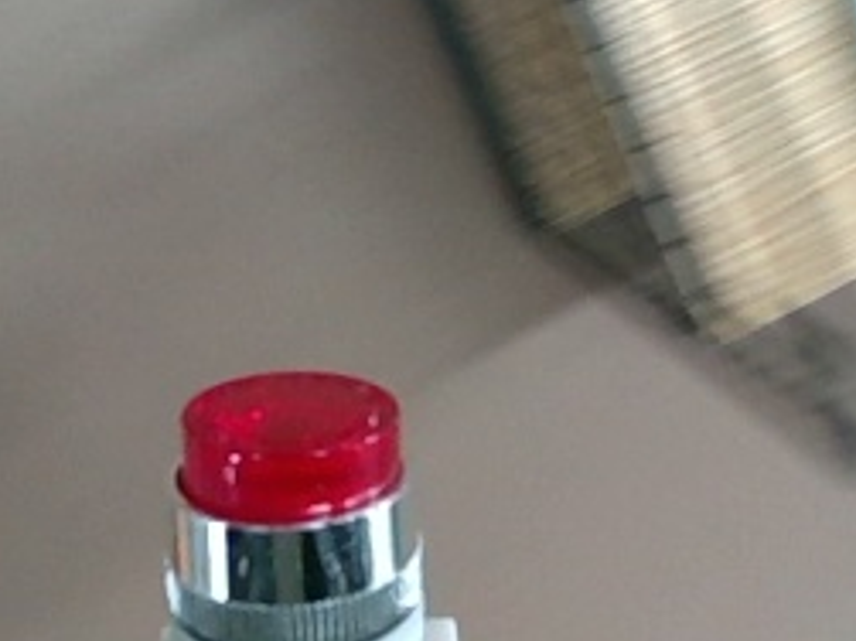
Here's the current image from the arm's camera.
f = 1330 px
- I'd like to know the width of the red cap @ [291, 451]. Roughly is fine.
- around 2 cm
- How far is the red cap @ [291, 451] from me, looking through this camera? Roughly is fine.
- around 14 cm
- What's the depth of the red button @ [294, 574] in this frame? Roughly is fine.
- around 14 cm
